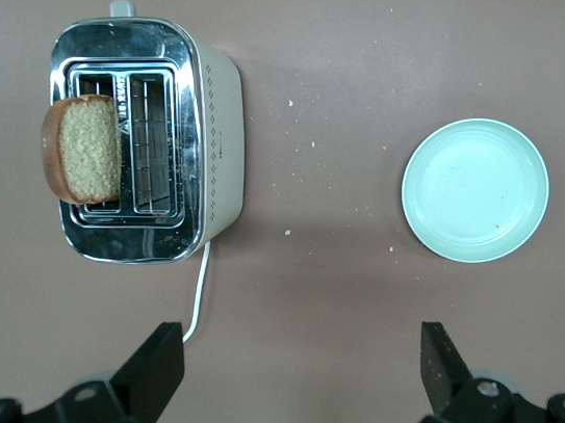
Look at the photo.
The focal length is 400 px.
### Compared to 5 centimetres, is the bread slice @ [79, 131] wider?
yes

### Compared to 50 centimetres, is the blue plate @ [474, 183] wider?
no

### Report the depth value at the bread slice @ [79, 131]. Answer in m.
0.373 metres

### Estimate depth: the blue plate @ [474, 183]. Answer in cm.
56.0 centimetres

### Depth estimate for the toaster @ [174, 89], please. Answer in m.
0.388 metres

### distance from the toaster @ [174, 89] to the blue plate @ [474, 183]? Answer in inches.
15.9 inches

